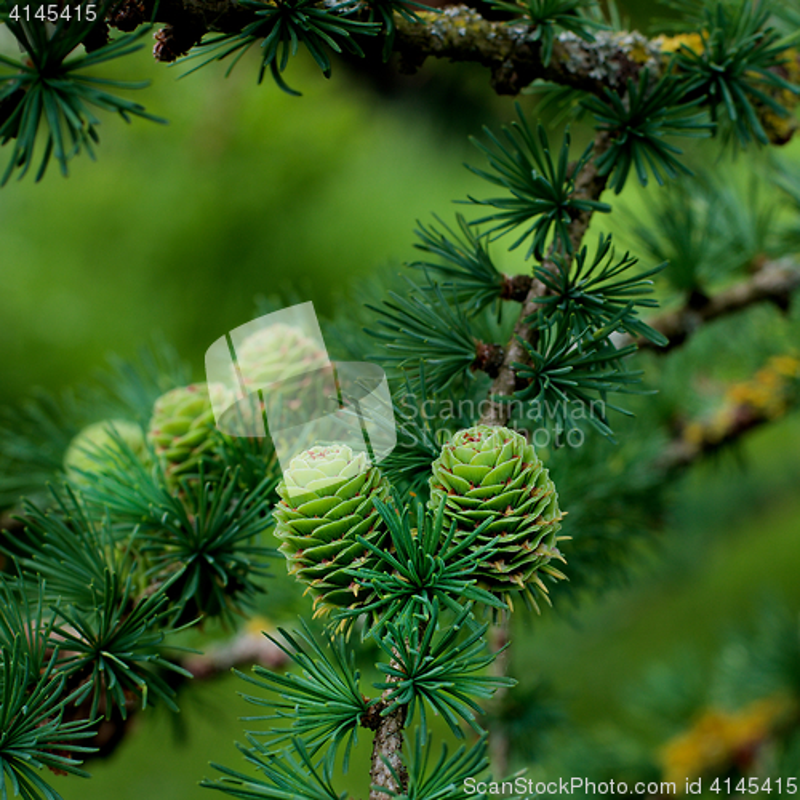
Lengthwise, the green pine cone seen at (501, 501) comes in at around 0.032 metres.
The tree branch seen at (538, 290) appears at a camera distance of 0.205 metres.
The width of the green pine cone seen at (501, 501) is 0.019 metres.
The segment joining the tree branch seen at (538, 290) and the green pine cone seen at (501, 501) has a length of 0.048 metres.
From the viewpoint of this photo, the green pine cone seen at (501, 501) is 0.178 metres away.
